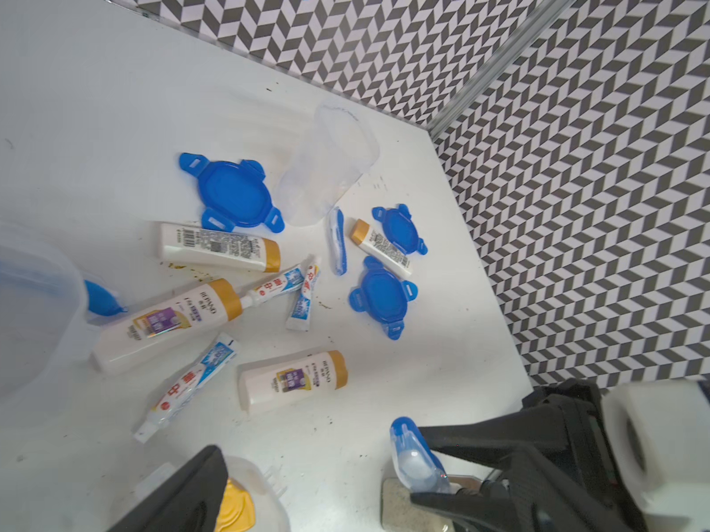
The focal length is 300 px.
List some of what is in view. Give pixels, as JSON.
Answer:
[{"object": "empty tub", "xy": [329, 156]}]

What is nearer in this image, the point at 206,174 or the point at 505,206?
the point at 206,174

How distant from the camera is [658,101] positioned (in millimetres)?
538

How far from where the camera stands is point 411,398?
0.427 metres

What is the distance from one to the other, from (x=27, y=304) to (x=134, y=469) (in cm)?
14.7

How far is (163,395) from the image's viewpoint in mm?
252

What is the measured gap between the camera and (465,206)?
2.670ft

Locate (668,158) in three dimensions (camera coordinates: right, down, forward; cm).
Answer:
(54.0, -17.5, 52.8)

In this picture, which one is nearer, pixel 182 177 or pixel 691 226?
pixel 182 177

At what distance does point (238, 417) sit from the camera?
0.937ft

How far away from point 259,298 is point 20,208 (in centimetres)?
20.9

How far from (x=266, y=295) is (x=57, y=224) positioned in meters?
0.192

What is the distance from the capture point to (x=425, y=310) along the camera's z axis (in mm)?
532

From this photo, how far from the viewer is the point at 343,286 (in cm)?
43.9

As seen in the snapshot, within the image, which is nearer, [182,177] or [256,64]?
[182,177]

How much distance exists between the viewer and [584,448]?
0.475 ft

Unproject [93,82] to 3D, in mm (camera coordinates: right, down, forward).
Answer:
(-286, -187, 340)

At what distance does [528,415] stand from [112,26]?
571 millimetres
